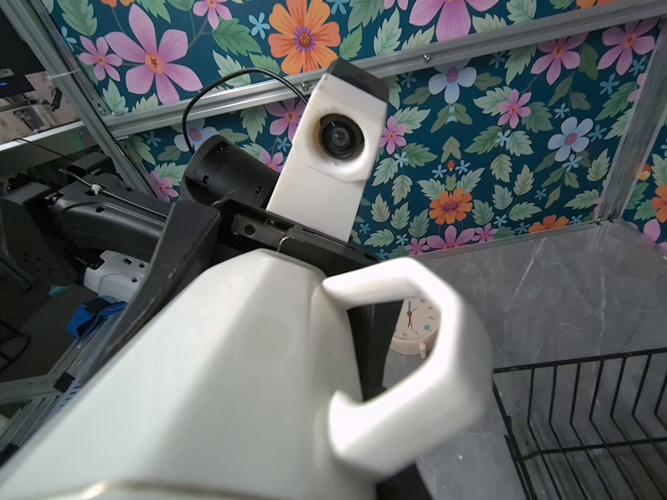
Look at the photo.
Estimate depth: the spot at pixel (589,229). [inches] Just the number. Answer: 22.8
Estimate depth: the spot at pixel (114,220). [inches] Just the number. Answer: 11.0
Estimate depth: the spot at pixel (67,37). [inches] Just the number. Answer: 19.5
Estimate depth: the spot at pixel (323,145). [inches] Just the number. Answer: 5.2
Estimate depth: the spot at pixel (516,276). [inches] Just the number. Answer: 21.4
